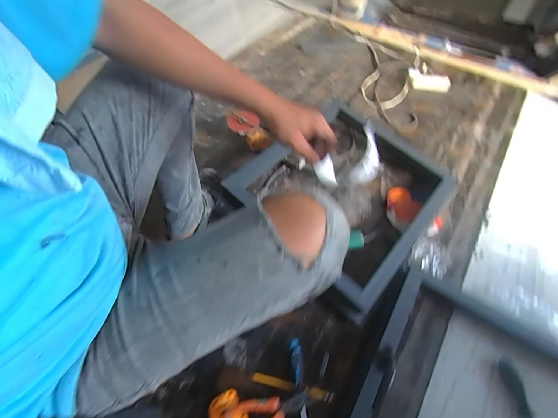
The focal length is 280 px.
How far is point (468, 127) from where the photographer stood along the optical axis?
110.3 cm

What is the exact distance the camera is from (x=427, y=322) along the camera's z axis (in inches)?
25.89

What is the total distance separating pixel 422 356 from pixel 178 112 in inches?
29.30

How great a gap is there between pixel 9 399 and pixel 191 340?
149 millimetres

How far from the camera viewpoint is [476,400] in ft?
1.927

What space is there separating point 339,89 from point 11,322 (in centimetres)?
128.3

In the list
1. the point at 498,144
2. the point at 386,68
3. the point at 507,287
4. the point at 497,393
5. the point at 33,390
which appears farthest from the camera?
the point at 386,68

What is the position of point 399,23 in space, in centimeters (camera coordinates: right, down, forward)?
(70.2, -108.4, 160.3)

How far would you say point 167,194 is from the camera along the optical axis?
0.640 m

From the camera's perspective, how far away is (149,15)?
340 millimetres

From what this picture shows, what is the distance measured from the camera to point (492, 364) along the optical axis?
0.614 m

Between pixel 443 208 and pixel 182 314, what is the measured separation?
79.5cm

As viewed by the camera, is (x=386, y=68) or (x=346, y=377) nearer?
(x=346, y=377)

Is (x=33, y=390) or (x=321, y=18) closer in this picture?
(x=33, y=390)

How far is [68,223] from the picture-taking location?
255mm

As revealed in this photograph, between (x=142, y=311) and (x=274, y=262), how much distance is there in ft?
0.498

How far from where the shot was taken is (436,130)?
1074mm

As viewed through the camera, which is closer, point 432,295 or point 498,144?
point 432,295

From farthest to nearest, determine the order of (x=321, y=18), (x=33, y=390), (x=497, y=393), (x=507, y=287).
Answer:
(x=321, y=18)
(x=507, y=287)
(x=497, y=393)
(x=33, y=390)

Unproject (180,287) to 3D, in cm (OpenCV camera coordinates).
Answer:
(-10.5, 8.4, 29.7)

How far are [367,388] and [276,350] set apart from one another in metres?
0.202

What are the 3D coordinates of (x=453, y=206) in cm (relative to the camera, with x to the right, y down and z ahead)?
(56.4, -0.6, 88.9)

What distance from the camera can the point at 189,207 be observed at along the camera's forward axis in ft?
2.250
